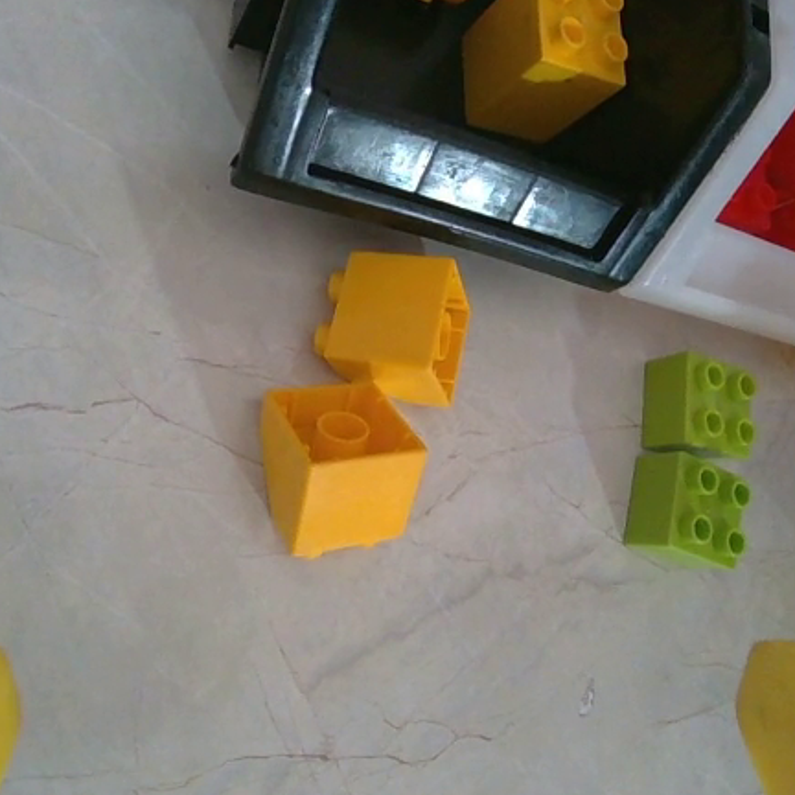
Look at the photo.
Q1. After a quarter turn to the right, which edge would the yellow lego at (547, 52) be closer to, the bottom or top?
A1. bottom

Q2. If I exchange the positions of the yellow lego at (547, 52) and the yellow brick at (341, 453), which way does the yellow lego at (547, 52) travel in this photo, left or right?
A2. left

